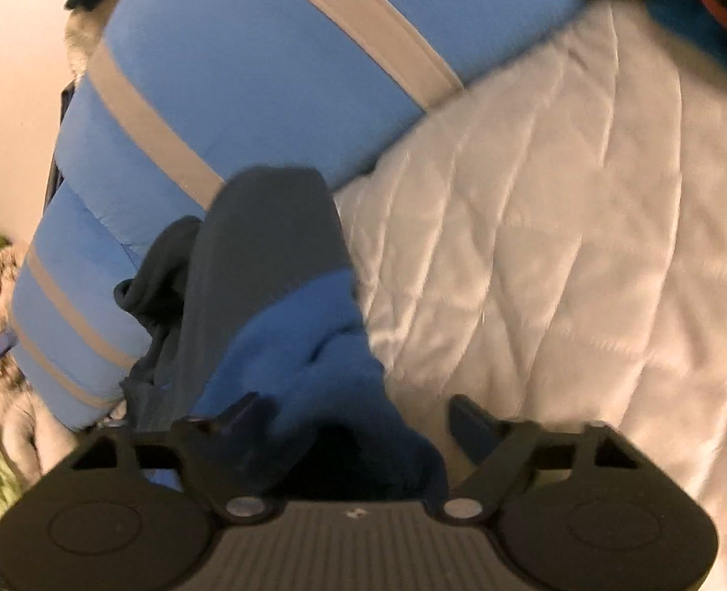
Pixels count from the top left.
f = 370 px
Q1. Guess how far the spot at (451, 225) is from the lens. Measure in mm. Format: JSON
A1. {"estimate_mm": 203}

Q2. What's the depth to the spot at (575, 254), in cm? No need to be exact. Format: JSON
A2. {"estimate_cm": 14}

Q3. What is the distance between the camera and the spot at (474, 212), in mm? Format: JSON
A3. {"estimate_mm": 193}

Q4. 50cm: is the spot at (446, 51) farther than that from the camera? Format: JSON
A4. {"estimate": false}

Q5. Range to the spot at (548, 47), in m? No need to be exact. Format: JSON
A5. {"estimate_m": 0.21}

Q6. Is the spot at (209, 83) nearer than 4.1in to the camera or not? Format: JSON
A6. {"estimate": false}

